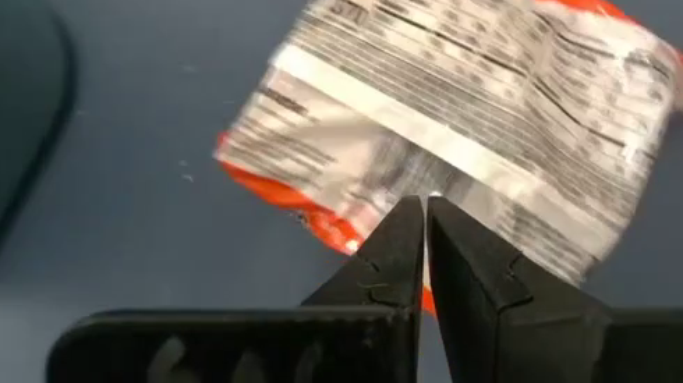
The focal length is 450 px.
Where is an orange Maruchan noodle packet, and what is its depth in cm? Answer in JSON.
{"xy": [477, 106], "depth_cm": 12.1}
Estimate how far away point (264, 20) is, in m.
0.18
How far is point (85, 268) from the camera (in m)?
0.19
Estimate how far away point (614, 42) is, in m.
0.12
